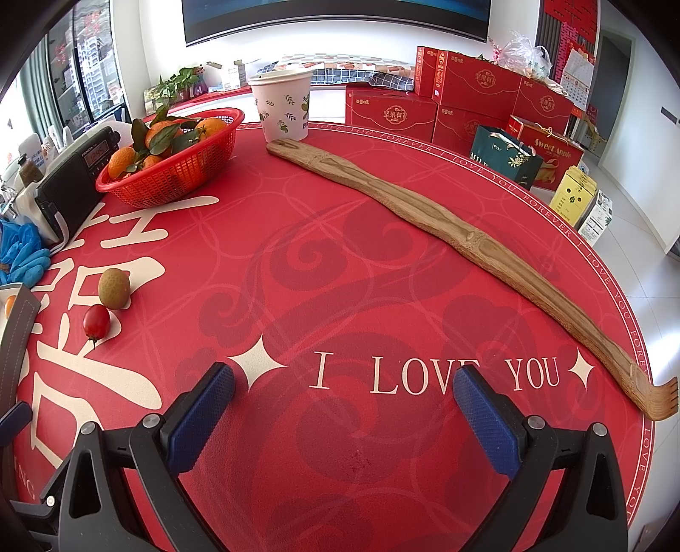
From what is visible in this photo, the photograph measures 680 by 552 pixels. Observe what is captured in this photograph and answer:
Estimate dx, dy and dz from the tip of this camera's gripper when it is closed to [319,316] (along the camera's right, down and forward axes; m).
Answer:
(-0.013, -0.023, 0.003)

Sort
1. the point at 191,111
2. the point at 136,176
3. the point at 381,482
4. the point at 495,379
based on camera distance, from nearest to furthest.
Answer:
the point at 381,482
the point at 495,379
the point at 136,176
the point at 191,111

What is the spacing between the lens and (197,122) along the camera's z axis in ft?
0.606

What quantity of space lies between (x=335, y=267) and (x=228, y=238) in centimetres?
7.9

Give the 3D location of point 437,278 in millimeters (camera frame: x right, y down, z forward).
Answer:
(56, -7, 147)

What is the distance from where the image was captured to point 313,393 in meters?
0.109

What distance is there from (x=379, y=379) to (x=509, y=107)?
1418mm

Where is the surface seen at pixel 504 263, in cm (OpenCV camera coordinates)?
(10.4, -1.7, 14.4)

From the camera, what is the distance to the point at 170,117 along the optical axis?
0.165 m

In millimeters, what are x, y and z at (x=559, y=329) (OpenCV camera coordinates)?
(139, 25, 125)

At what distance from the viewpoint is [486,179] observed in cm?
22.4

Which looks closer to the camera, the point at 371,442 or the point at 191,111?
the point at 371,442

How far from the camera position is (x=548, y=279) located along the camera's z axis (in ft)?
0.486

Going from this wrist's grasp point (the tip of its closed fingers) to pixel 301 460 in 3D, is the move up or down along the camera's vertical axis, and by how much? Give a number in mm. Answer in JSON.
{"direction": "down", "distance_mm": 34}

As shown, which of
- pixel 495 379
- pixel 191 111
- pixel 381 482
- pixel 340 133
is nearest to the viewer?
pixel 381 482

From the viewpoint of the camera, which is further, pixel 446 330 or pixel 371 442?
pixel 446 330

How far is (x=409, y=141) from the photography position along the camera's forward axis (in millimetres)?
266

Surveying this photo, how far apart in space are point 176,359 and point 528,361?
191 millimetres

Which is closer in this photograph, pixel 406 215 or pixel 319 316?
pixel 319 316

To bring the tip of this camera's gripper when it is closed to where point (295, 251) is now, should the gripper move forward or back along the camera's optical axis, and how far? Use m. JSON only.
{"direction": "forward", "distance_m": 0.029}

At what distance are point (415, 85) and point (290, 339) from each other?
146.3 cm

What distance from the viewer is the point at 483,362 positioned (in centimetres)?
11.6

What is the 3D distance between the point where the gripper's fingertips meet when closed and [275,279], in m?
0.060

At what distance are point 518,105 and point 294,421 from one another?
148.9 cm

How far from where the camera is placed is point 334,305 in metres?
0.136

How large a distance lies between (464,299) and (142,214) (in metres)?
0.282

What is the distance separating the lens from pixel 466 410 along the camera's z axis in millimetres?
93
